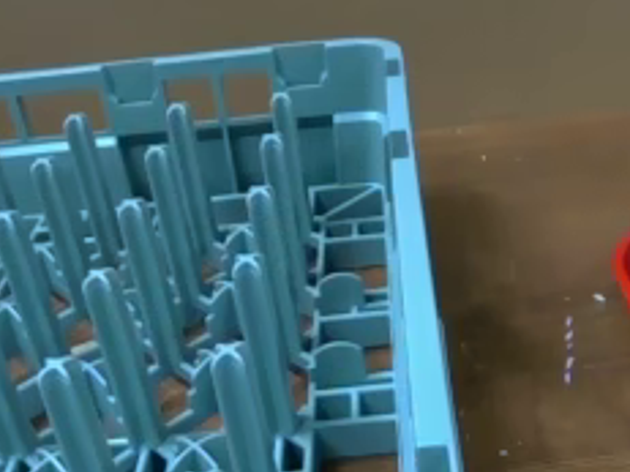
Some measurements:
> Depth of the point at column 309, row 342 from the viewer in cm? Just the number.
39.8
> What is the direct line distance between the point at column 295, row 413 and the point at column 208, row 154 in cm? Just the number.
21.6
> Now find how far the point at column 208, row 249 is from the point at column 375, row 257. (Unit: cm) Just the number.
8.7
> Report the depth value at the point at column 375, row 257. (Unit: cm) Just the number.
45.3
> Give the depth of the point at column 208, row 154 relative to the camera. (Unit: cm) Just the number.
51.2
